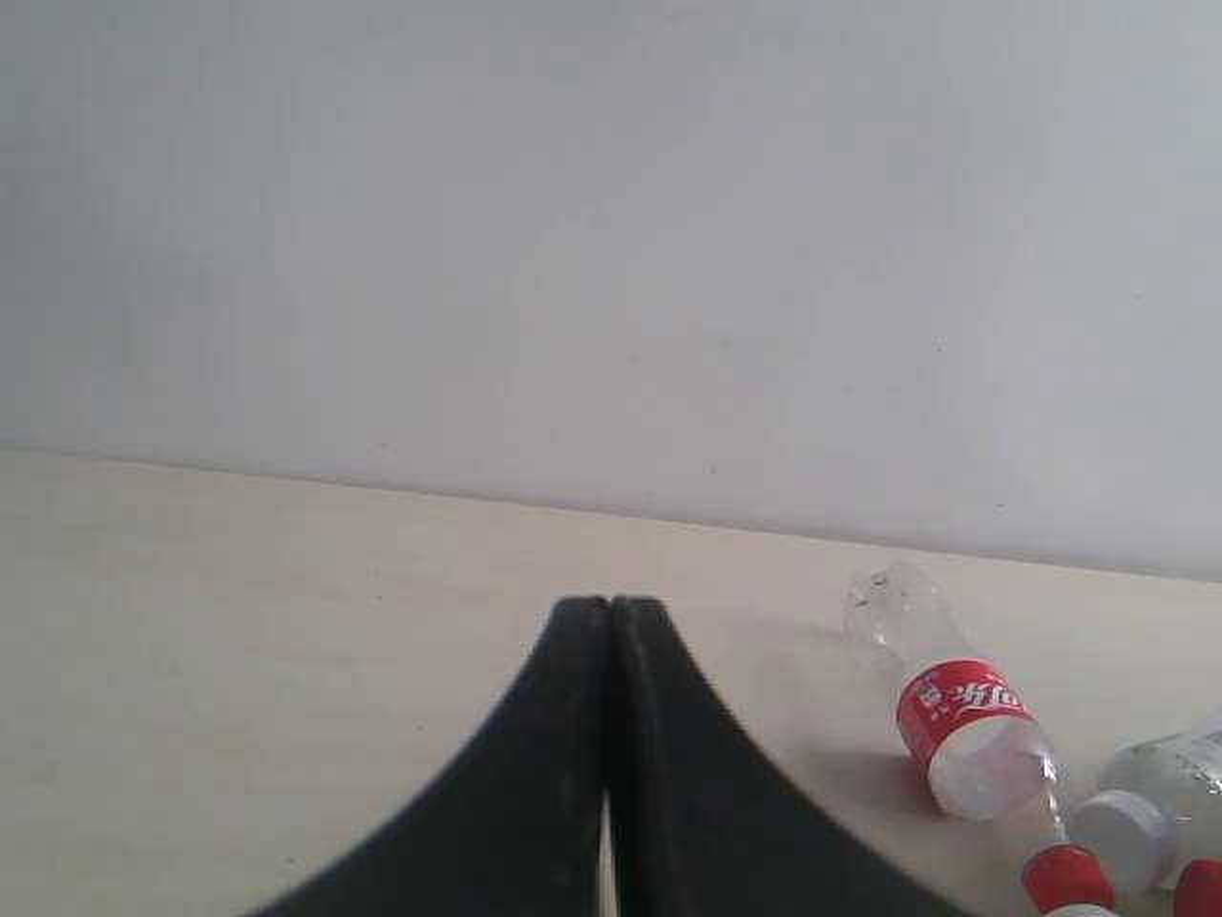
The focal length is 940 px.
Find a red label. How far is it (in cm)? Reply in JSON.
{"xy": [961, 692], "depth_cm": 45.4}
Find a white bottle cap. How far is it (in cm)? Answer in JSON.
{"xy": [1117, 826], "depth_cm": 42.5}
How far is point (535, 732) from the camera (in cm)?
8.3
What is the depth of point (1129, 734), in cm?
55.4
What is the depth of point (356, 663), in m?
0.494
